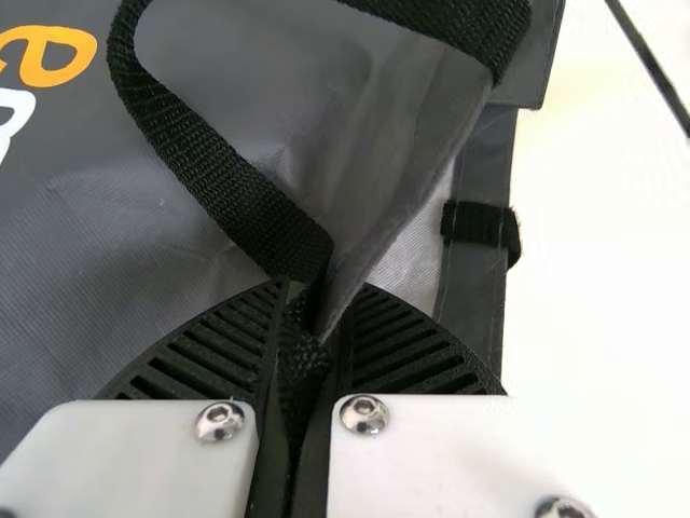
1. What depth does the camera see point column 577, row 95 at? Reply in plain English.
384 mm.
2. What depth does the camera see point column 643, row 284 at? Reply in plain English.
339 mm.
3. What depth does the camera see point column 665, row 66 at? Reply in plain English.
416 mm.
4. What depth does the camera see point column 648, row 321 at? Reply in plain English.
331 mm.
